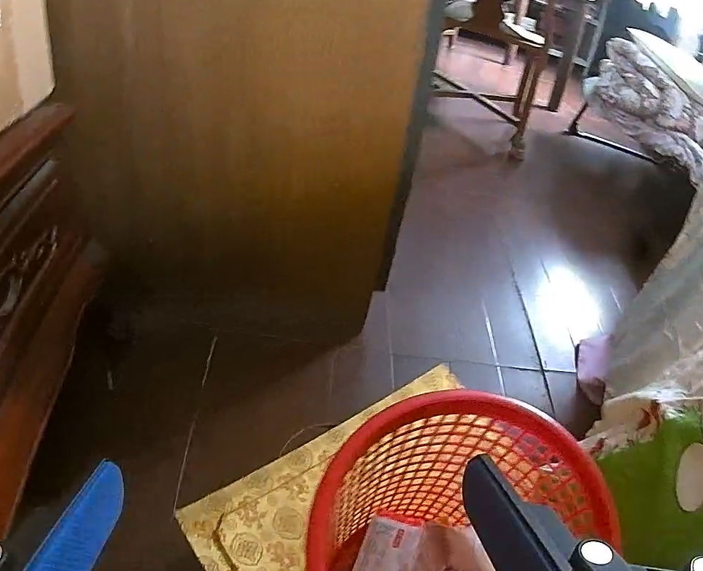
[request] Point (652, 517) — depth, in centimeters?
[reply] Approximately 26.4 cm
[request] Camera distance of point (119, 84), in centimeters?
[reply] Approximately 45.0 cm
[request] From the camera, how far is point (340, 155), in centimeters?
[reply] Approximately 54.6 cm
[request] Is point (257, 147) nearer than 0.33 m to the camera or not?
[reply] No
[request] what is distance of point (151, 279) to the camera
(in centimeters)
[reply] Approximately 67.0 cm
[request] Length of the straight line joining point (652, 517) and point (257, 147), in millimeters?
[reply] Approximately 574 mm
